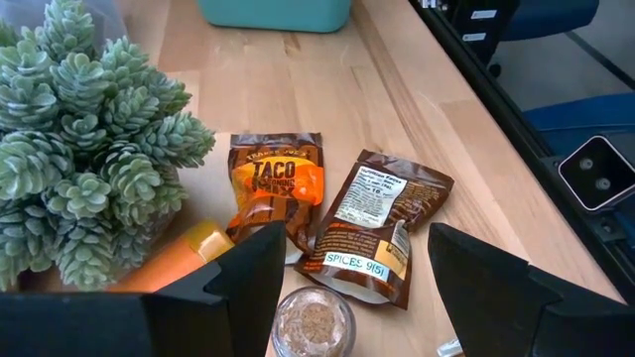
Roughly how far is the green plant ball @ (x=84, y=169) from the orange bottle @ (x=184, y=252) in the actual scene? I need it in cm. 6.4 cm.
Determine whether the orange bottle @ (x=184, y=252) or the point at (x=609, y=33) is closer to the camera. The orange bottle @ (x=184, y=252).
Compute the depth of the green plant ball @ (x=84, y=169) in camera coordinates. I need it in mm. 136 mm.
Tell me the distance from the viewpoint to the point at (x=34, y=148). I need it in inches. 4.6 in.
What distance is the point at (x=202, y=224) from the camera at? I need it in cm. 18.7 cm.
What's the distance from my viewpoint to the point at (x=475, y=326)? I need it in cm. 7.8 cm.
